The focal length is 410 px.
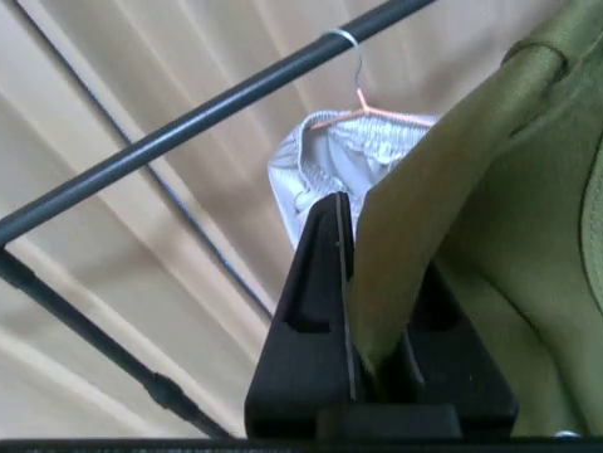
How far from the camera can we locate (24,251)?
67.5cm

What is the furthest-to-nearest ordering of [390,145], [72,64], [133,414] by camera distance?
[133,414], [72,64], [390,145]

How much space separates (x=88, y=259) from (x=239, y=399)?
0.527 m

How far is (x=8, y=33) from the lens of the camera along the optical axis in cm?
52.0

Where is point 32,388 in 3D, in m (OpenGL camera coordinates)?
(-0.571, -0.343, -0.890)

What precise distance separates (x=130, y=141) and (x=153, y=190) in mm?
81

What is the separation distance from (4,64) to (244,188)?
377 mm

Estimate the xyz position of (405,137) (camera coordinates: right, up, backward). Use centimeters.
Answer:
(11.1, 9.6, -43.7)

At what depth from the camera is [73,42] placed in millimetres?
531

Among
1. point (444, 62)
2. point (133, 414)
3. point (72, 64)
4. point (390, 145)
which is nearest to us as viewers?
point (390, 145)

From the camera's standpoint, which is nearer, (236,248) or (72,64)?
(72,64)

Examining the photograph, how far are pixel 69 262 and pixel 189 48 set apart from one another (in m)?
0.401

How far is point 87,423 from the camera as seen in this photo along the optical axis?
990 millimetres

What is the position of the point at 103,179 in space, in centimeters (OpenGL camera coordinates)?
(-18.3, 4.4, -38.6)

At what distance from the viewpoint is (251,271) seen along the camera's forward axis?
0.782 meters

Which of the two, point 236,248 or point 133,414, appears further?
point 133,414

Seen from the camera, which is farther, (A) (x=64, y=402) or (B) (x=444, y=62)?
(A) (x=64, y=402)

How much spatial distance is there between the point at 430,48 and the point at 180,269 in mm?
610

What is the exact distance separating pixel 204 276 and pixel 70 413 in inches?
19.80

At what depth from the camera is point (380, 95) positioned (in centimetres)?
69.5

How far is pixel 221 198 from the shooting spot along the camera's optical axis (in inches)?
28.25

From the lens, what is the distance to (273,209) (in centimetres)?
80.4

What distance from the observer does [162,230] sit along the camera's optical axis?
72.9 centimetres
